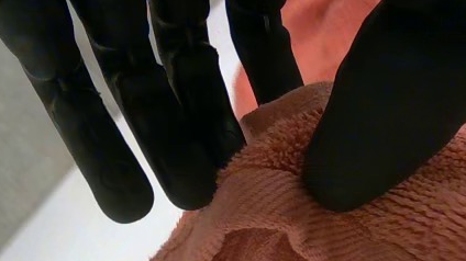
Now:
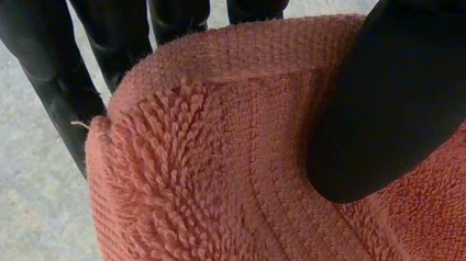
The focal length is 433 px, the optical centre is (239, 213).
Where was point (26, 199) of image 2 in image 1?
out of view
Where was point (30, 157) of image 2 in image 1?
out of view
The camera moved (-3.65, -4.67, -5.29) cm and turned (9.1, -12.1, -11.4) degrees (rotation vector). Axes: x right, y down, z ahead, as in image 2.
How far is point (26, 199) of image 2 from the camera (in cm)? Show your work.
Match in image 1: out of view, so can't triangulate
Estimated depth ≈ 58.7 cm
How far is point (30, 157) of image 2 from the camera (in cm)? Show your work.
Match in image 1: out of view, so can't triangulate
Estimated depth ≈ 58.2 cm
